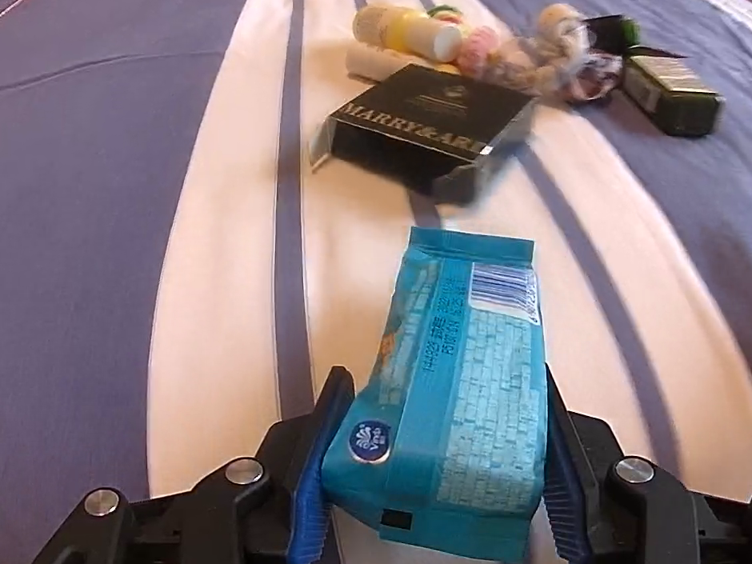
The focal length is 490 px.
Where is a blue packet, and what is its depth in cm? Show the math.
Position in the image: (457, 380)
Endpoints: (371, 373), (547, 409)
Size in the image = √((547 - 371)² + (409 - 373)²) = 180 px
Physical size ≈ 3.6 cm
Depth = focal length × physical size / size in the image = 490 × 3.6 / 180 = 9.8 cm
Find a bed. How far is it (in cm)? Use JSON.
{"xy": [41, 188], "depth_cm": 18.2}
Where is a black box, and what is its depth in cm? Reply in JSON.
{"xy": [425, 128], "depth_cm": 19.6}
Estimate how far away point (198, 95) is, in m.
0.24
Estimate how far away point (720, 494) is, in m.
0.13
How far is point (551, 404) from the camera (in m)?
0.10
